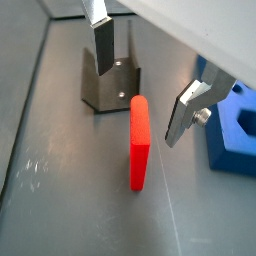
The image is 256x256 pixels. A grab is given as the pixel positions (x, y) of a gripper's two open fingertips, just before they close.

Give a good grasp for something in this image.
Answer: [[121, 137], [155, 137]]

